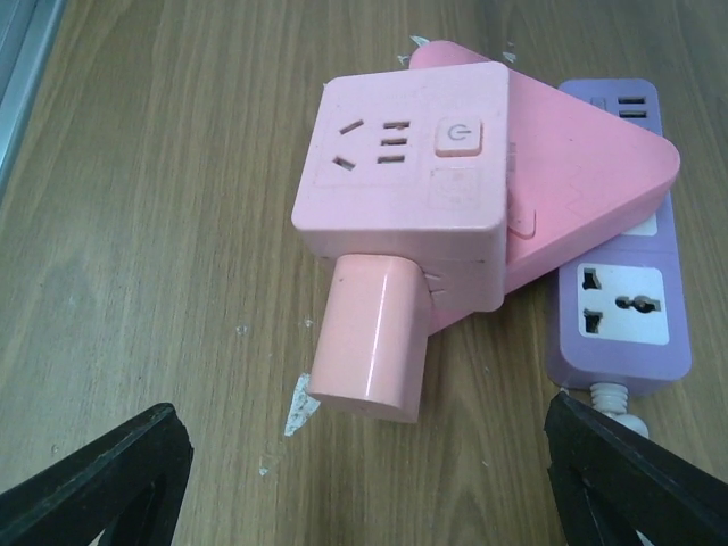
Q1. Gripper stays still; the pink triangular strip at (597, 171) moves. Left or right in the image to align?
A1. Left.

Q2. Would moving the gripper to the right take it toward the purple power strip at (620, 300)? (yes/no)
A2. Yes.

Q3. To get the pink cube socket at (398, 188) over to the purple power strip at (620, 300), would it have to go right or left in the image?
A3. Right.

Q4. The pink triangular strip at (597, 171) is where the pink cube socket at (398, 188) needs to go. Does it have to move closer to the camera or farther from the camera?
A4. Farther.

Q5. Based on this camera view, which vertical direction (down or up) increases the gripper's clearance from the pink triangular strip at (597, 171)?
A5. Down.

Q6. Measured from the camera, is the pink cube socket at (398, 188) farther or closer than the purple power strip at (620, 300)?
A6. Closer.

